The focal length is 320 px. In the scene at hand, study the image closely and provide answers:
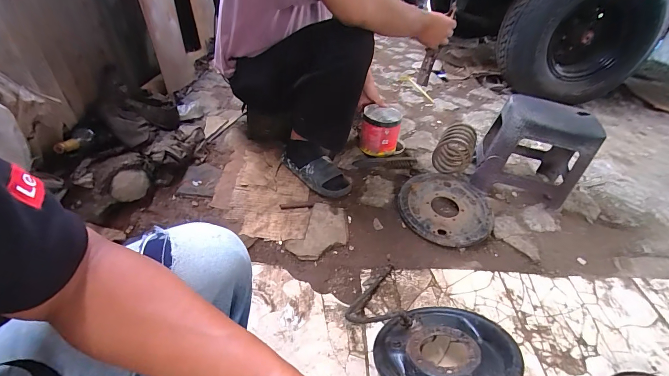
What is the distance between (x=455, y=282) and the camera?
0.88m

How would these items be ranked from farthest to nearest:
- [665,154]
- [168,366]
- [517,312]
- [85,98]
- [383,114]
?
[665,154]
[383,114]
[85,98]
[517,312]
[168,366]

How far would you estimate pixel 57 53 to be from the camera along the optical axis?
2.817 feet

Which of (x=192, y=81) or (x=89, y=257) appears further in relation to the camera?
(x=192, y=81)

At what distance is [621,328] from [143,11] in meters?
1.74

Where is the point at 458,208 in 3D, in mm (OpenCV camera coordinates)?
(414, 69, 1076)

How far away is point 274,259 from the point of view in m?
0.88

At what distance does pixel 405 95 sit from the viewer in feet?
5.79

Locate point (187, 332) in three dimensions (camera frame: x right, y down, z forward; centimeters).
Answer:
(-11.8, 11.6, 25.9)

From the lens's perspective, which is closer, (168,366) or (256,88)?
(168,366)

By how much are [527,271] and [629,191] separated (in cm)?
66.4

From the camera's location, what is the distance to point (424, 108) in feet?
5.48

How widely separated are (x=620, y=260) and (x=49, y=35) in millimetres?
1682

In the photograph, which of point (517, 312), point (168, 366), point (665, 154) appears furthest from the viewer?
point (665, 154)

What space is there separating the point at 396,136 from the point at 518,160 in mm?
579

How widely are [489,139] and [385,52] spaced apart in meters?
1.35

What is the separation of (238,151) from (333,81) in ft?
1.65

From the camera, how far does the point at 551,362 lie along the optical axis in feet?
2.44

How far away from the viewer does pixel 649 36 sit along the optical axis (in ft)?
4.66

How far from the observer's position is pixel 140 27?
1.17m

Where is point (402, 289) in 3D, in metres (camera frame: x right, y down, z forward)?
(0.181, 0.269, 0.857)

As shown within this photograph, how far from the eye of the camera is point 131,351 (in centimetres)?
25.7

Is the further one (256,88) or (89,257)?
(256,88)
